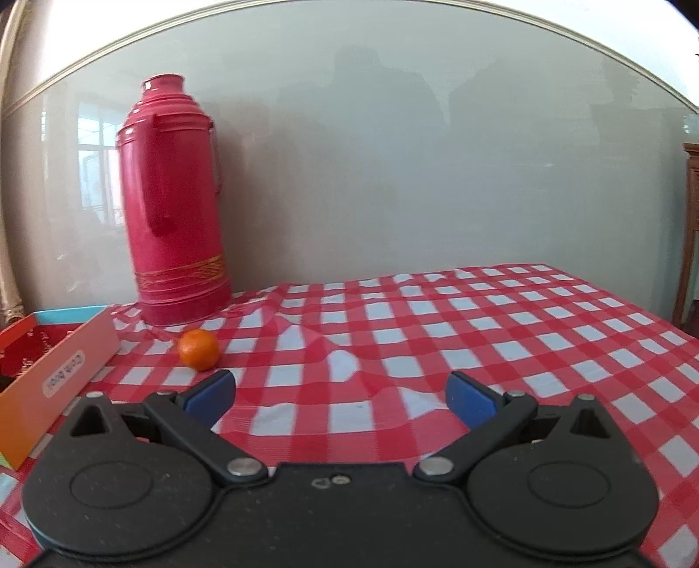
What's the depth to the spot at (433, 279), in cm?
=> Approximately 48.5 cm
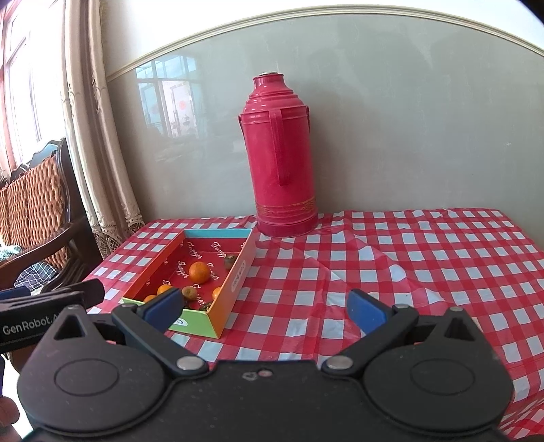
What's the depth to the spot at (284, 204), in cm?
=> Approximately 52.8 cm
